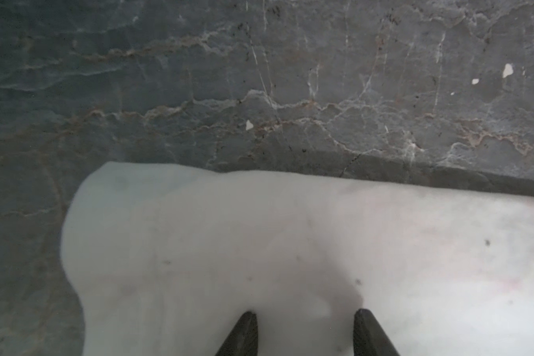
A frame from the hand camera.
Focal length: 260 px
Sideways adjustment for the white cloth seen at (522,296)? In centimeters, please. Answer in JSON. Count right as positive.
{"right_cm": 8.6}
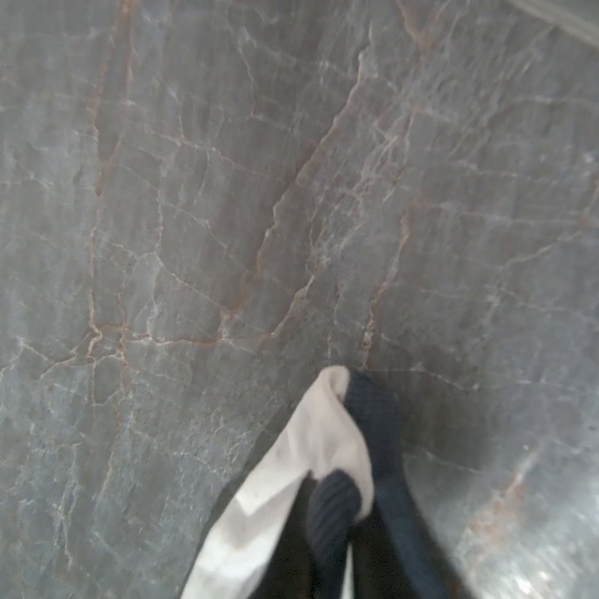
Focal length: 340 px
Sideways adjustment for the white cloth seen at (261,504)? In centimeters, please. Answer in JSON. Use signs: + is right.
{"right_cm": -2.5}
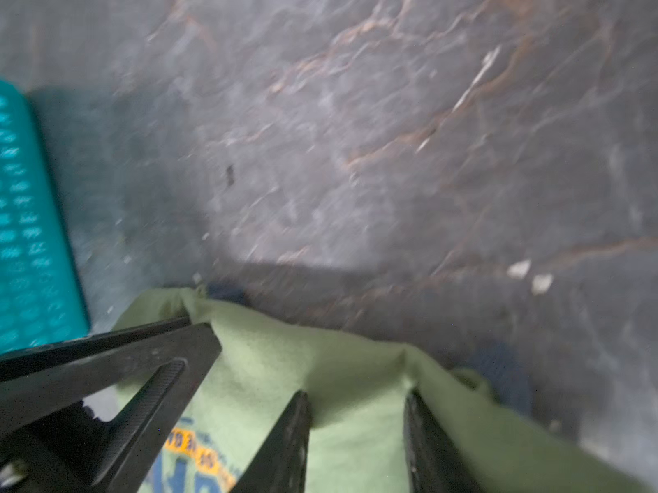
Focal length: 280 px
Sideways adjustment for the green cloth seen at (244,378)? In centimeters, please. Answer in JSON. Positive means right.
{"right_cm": -5.1}
